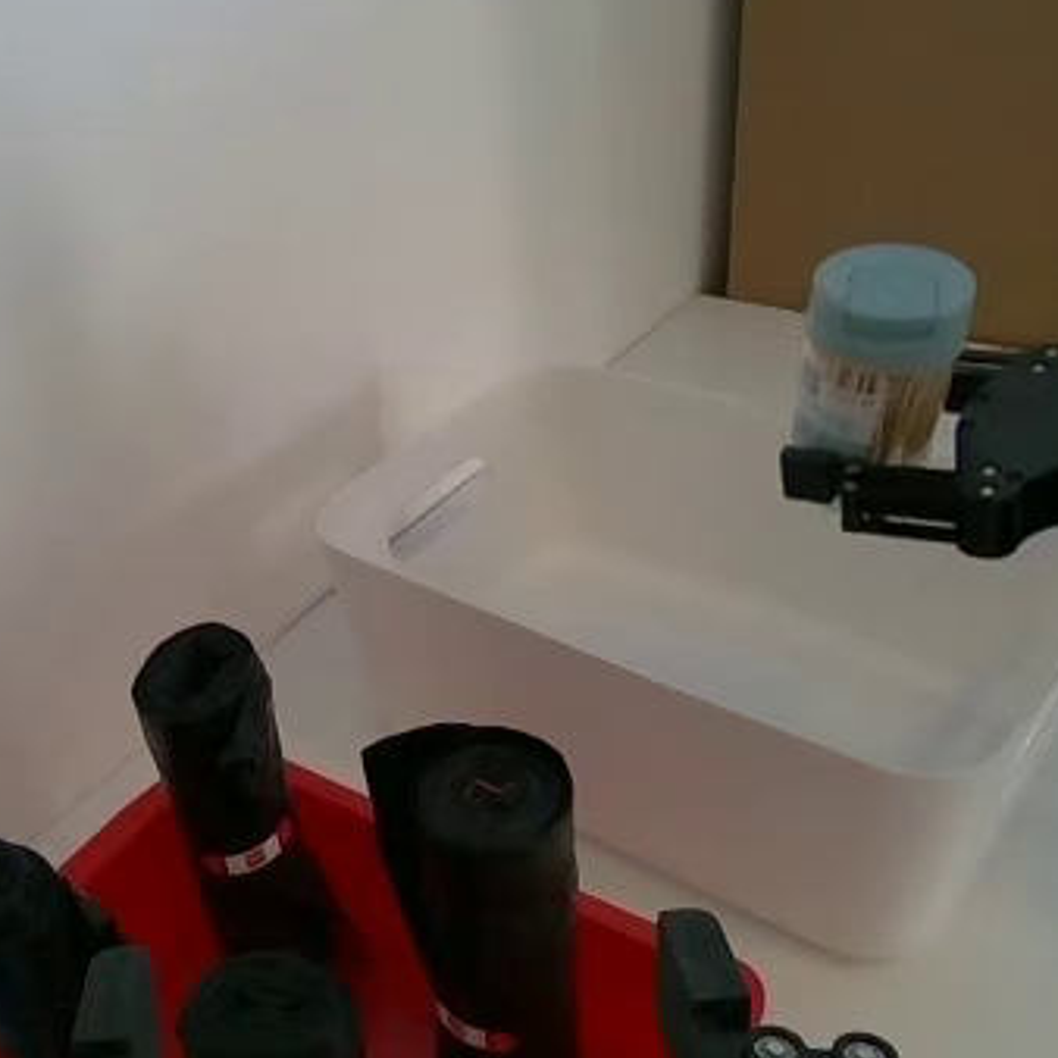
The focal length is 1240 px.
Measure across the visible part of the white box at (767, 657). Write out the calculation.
Physical size ≈ 30.4 cm
Edge pixels: (361, 478), (1022, 769)
Size in pixels = √((1022 - 361)² + (769 - 478)²) = 722 px
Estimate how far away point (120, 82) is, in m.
0.495
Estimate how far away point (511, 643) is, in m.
0.490
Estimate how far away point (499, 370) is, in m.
0.792
